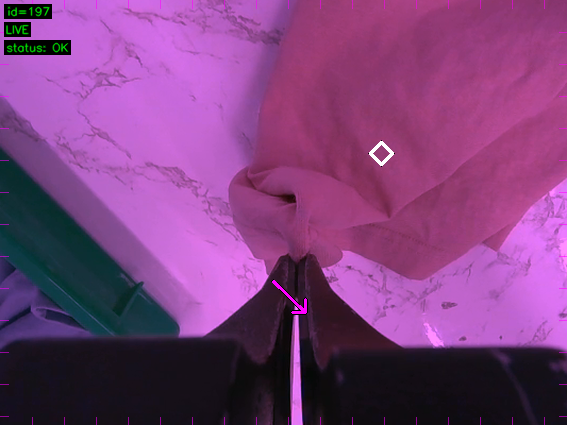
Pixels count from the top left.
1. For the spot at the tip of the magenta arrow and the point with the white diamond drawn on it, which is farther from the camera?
point with the white diamond drawn on it
